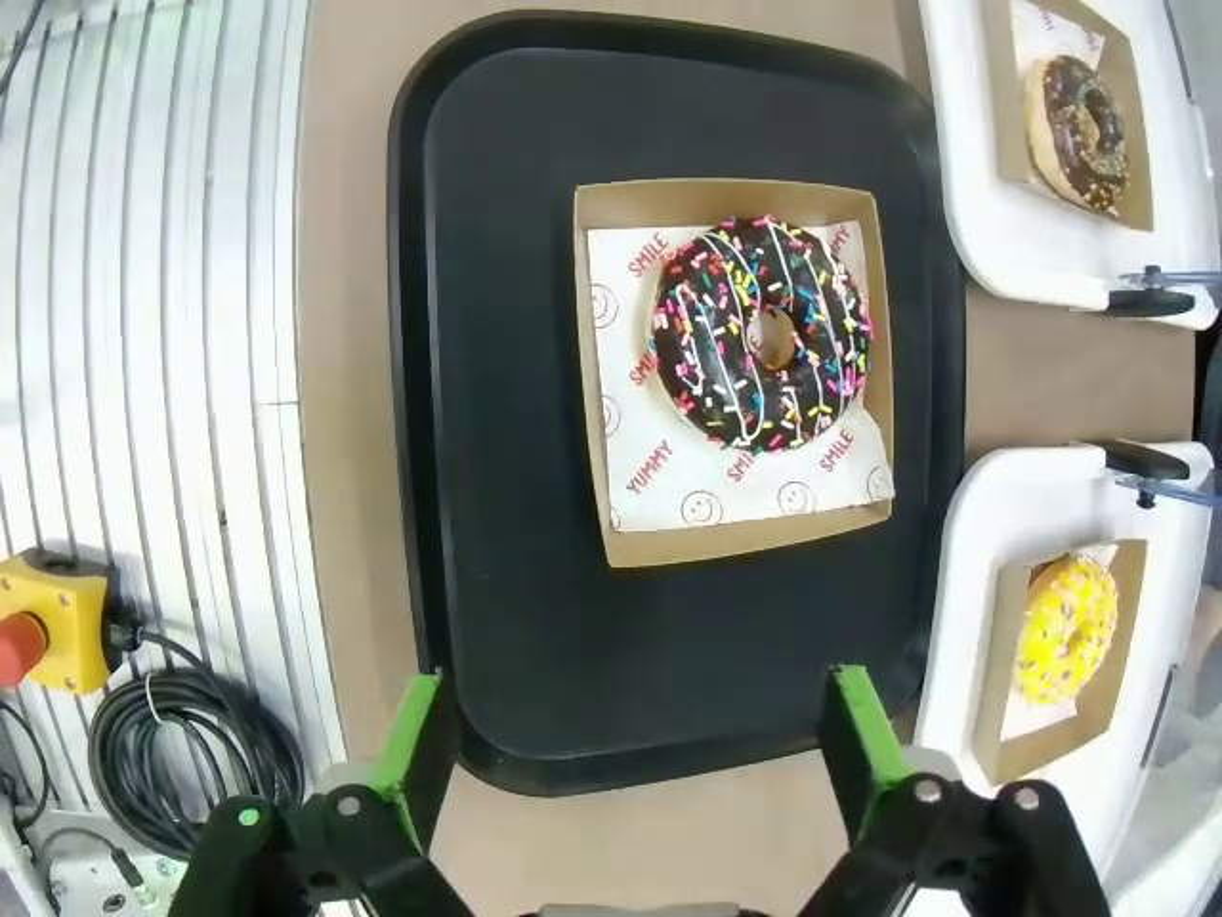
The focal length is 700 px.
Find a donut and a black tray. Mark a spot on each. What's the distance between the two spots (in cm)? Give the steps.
Donut: at (760, 319), depth ≈ 26.2 cm
Black tray: at (600, 677), depth ≈ 28.3 cm
Difference in the image plane ≈ 15.8 cm
Depth difference = 28.3 - 26.2 = 2.1 cm
Straight-line distance = √(difference in the image plane² + depth difference²) = √(15.8² + 2.1²) = 15.9 cm
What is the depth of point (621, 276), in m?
0.26
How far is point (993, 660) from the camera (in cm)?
30.9
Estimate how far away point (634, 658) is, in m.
0.28
